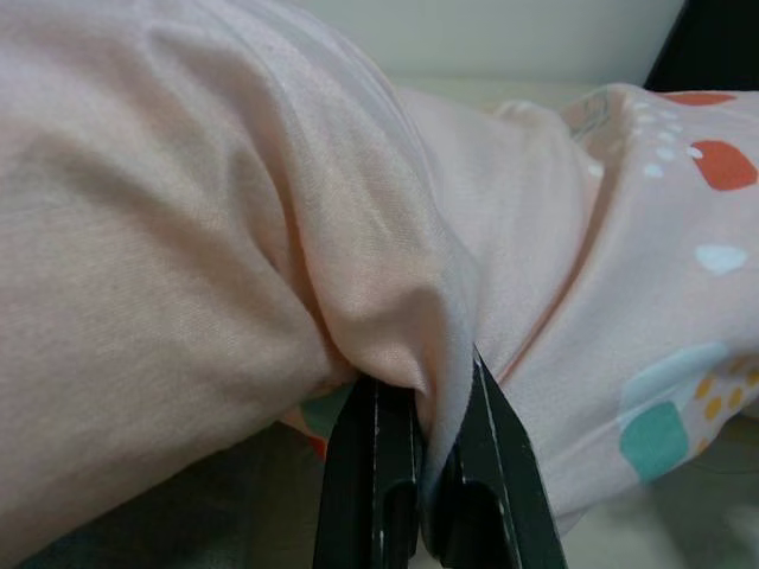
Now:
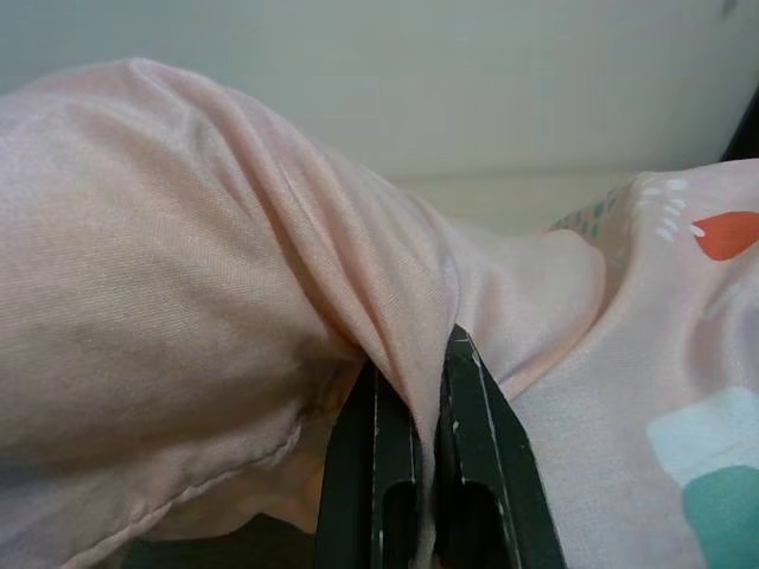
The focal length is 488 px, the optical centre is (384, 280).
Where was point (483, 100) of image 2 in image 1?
out of view
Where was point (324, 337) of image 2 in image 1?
moved
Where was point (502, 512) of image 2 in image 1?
on the gripper
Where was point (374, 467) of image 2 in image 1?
on the gripper
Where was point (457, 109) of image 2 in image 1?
out of view
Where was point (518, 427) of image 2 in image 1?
on the gripper
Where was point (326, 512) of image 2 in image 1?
on the gripper
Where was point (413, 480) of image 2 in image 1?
on the gripper
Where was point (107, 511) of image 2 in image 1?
out of view
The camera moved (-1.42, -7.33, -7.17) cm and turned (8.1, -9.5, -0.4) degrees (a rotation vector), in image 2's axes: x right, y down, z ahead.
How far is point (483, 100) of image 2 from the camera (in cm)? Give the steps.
Same point in image 1: out of view, so can't triangulate
Depth ≈ 88.3 cm
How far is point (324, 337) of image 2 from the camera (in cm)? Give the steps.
Same point in image 1: it moved, so can't triangulate
Depth ≈ 8.5 cm
